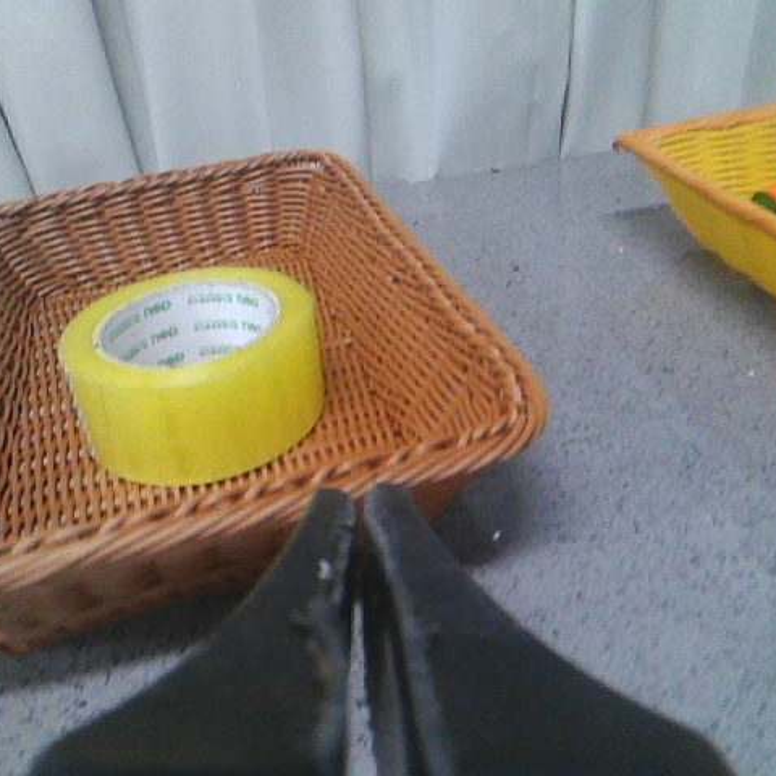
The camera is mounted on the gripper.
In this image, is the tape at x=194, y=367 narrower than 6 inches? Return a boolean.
true
